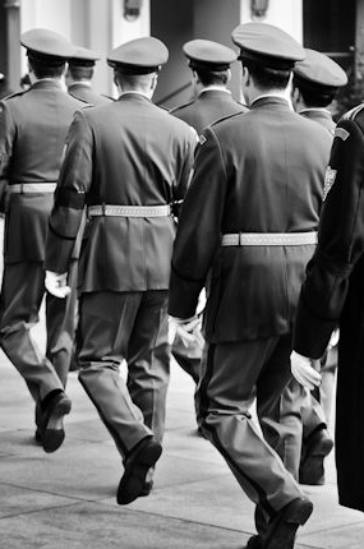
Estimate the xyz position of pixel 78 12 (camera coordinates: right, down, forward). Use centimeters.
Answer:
(-163, -413, 2742)

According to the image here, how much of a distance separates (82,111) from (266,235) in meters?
1.53

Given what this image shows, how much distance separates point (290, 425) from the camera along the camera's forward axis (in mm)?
6619

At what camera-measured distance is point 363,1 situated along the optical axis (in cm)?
3047

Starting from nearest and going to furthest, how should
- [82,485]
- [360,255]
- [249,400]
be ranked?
[360,255] < [249,400] < [82,485]

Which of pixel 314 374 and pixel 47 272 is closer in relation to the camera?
pixel 314 374

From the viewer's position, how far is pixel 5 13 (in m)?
29.7

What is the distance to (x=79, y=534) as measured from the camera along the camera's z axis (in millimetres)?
6553

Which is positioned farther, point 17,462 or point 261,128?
point 17,462

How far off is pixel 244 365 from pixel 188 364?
2639 mm

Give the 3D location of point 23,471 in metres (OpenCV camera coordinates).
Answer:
(-0.70, 0.87, 7.74)

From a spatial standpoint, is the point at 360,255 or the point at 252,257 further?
the point at 252,257

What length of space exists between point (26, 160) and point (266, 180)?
287 cm

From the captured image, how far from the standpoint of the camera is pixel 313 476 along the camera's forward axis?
753cm

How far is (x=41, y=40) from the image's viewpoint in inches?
346

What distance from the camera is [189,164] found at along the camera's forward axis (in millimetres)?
7654

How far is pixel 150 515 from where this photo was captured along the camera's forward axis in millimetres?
6903

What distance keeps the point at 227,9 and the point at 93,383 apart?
21868 mm

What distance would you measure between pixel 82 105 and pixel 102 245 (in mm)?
1687

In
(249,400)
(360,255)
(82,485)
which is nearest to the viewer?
(360,255)

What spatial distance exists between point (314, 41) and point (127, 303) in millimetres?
25540

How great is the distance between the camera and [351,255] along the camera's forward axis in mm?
4964

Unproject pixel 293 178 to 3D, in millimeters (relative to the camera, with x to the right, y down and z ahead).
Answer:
(402, -349, 6325)
